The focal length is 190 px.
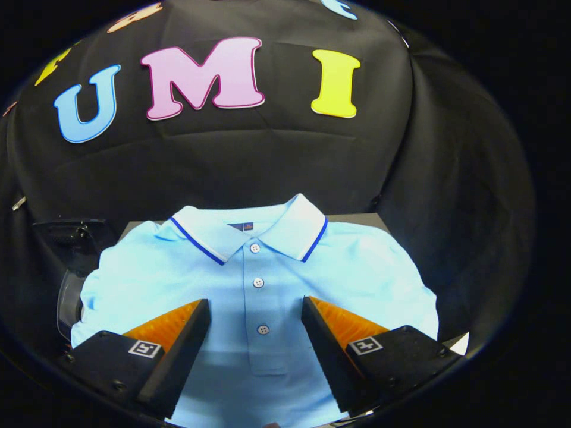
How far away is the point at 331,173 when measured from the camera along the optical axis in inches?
26.46

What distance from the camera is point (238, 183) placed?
631 mm

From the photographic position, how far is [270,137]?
54.8 cm

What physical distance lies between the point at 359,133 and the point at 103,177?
0.908 metres

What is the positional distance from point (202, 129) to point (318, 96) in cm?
36.3

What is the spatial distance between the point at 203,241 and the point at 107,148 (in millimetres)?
599

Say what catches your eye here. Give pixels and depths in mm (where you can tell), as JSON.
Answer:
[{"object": "pale blue polo shirt", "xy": [257, 279]}, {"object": "dark worktop", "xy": [358, 219], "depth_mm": 265}]

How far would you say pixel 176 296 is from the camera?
13.4 cm

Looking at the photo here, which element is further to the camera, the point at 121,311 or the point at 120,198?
the point at 120,198

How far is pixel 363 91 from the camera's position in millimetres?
473

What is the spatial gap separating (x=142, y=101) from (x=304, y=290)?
0.651 metres

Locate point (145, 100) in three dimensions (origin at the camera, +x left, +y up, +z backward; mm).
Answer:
(382, 392, -358)

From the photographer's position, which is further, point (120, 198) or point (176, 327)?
point (120, 198)

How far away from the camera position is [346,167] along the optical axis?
66.7cm

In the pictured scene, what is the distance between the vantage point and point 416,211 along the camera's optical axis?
62.7 cm

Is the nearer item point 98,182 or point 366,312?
point 366,312

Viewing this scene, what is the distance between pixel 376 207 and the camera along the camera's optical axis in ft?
2.621

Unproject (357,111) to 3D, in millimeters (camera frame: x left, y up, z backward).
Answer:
(-248, 381, -523)
